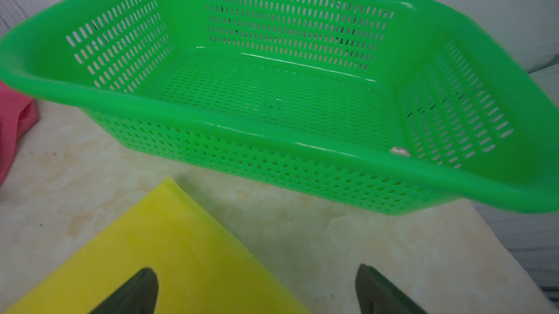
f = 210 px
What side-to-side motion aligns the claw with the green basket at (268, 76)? 1.3 centimeters to the right
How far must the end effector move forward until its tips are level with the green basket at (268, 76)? 23.3 centimeters
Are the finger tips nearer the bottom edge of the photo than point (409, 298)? no
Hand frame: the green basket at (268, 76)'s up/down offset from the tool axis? 4.4 centimeters up
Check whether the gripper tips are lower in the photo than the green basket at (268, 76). yes
